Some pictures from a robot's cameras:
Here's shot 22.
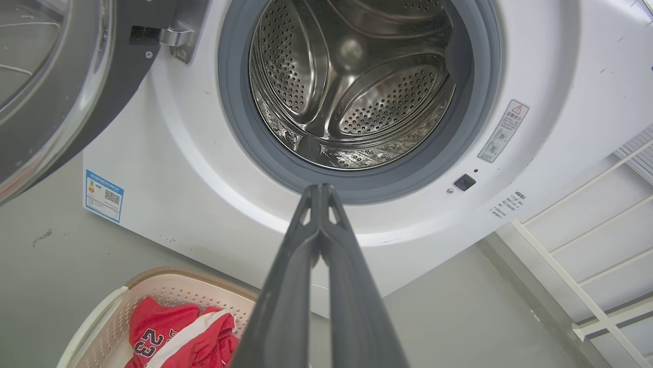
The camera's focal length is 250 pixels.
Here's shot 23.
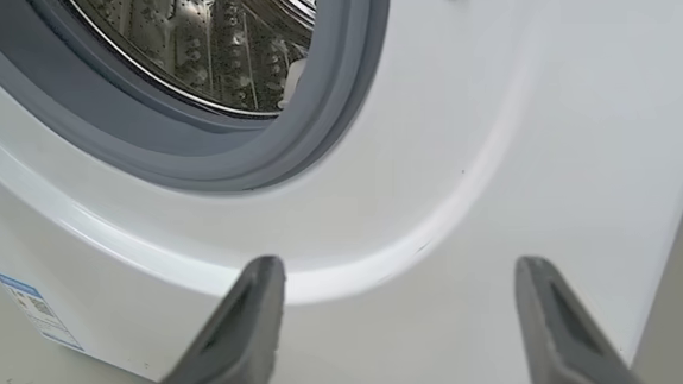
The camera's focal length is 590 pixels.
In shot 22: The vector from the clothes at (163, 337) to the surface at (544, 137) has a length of 60.1 cm.
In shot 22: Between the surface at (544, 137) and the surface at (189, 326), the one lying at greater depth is the surface at (189, 326).
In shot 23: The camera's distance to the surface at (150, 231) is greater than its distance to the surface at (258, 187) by 8.8 cm.
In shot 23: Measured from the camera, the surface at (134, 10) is 64.8 cm away.
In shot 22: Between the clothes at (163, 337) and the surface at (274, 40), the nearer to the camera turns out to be the clothes at (163, 337).
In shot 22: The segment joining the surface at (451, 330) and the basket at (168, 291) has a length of 91.7 cm.
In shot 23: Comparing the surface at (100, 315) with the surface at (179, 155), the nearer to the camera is the surface at (179, 155).
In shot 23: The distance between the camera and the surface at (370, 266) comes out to 34.6 cm.
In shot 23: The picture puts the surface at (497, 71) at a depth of 24.5 cm.
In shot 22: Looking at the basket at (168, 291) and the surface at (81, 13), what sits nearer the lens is the surface at (81, 13).
